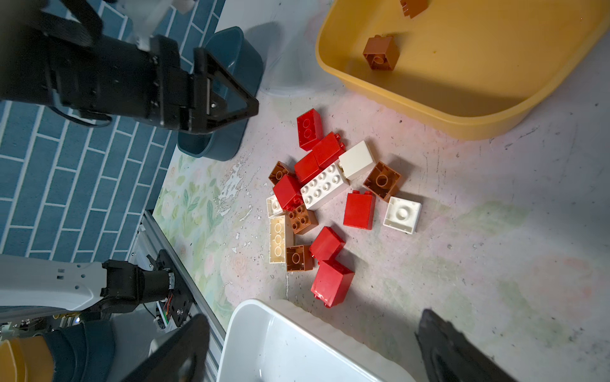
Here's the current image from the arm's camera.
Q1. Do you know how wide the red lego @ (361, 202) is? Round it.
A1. 3 cm.

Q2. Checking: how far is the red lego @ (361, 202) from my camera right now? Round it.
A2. 26 cm.

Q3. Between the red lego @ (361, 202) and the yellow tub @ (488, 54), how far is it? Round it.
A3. 19 cm.

